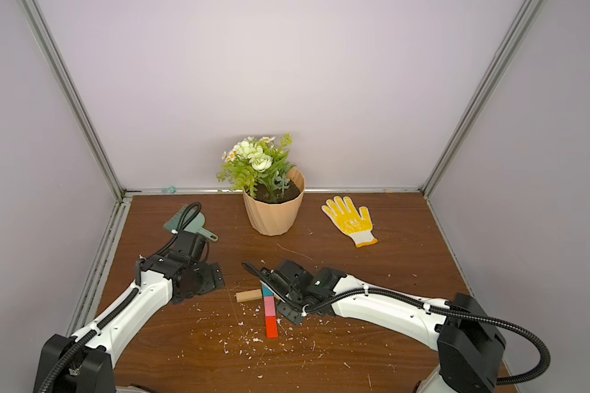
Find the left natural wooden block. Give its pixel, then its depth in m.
(240, 296), 0.945 m
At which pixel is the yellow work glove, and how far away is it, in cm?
(358, 225), 112.2 cm
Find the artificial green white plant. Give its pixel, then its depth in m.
(265, 171), 0.875 m
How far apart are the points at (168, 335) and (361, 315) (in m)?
0.57
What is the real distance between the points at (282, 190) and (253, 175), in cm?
20.8
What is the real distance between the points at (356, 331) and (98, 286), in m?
0.79
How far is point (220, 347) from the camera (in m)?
0.87
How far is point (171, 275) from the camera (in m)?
0.59
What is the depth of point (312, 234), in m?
1.11
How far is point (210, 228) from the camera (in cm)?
112.3
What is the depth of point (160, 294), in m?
0.57
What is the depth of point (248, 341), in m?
0.88
